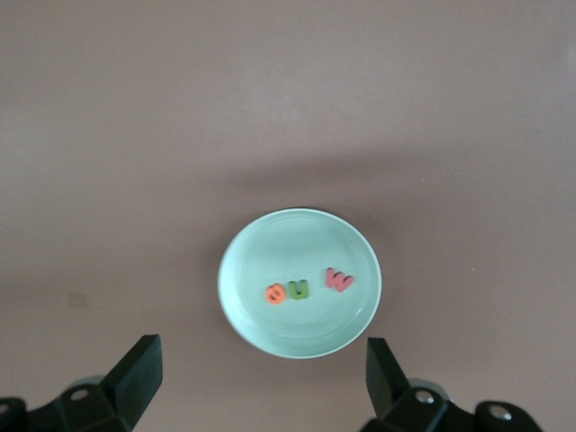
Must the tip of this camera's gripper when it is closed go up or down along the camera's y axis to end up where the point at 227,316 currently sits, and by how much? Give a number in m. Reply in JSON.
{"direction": "down", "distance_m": 0.066}

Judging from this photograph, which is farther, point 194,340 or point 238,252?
point 194,340

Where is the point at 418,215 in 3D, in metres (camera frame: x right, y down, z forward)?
(0.157, -0.002, 0.427)

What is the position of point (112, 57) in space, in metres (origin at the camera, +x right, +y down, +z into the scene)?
(-0.206, -0.187, 0.402)

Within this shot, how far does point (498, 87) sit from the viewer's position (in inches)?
15.36

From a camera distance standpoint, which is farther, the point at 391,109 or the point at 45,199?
the point at 45,199

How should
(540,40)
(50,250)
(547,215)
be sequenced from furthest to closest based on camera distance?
(50,250), (547,215), (540,40)

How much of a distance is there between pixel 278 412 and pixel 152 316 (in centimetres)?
22.7

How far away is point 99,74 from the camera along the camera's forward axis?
40.6 centimetres

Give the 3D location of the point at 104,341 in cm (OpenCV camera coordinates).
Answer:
(-26.2, 17.5, 48.7)

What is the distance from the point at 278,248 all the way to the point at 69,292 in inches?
11.65

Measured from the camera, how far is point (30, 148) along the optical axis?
1.410ft

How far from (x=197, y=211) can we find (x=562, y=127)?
442 mm

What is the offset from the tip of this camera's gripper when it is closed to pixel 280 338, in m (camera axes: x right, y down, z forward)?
(-0.002, 0.101, 0.295)

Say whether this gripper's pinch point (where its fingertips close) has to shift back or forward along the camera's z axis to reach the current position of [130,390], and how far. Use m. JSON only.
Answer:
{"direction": "back", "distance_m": 0.043}

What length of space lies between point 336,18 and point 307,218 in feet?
0.746

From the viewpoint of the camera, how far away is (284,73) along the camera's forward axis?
0.397 meters

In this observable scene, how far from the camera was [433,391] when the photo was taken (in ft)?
0.349

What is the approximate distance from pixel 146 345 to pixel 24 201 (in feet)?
1.406

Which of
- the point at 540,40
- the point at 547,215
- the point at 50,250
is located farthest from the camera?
the point at 50,250

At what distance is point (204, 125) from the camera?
1.360 feet

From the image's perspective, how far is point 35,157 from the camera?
432 millimetres

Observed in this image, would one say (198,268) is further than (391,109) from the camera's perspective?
Yes

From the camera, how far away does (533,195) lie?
1.362 ft

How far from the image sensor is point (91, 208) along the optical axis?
17.49 inches

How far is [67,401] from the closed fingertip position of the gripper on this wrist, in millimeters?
83

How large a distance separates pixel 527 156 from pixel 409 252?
0.578 feet
